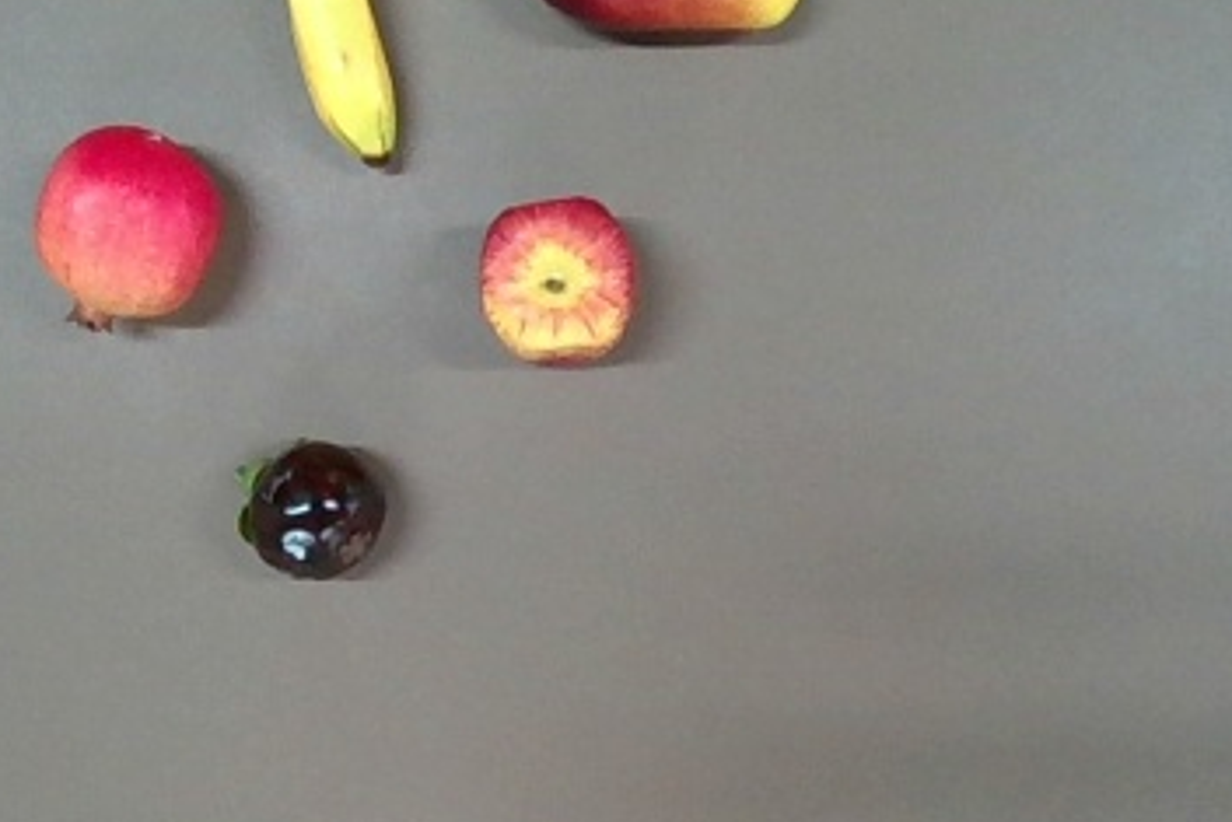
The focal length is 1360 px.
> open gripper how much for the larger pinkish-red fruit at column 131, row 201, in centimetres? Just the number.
7.7
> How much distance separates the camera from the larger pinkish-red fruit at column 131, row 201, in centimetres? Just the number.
54.5
